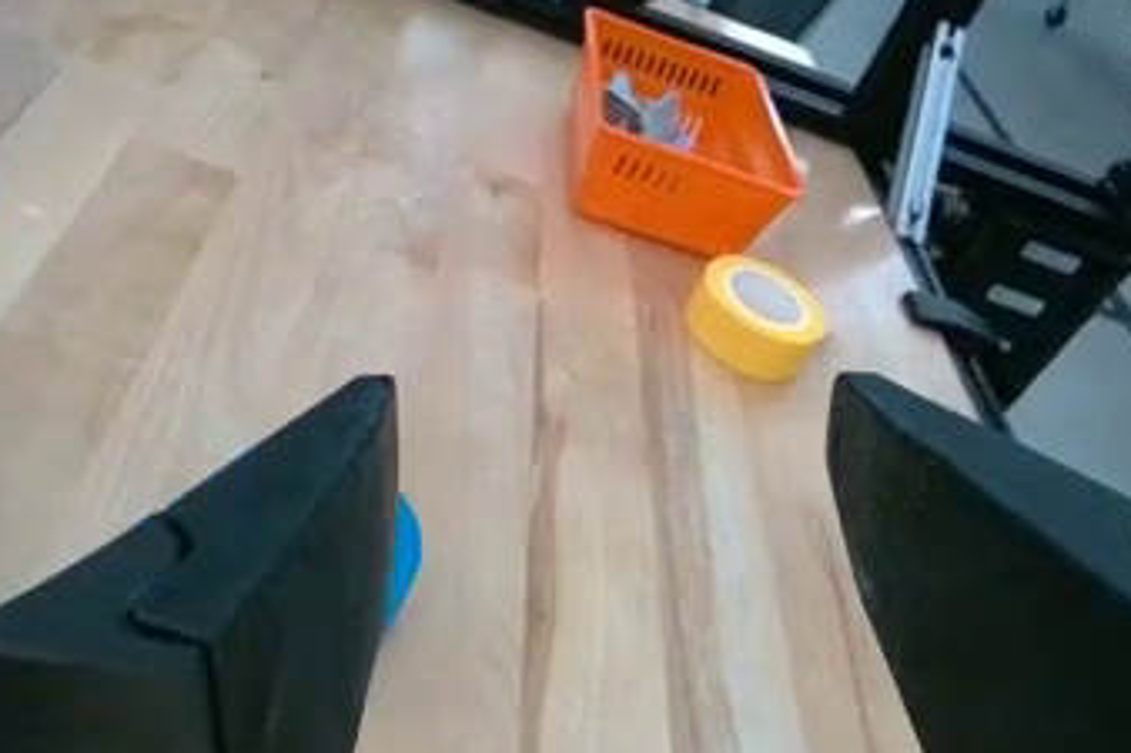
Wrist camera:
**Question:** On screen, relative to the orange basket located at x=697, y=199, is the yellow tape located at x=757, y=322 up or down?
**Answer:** down

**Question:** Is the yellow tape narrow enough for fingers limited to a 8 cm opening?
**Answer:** yes

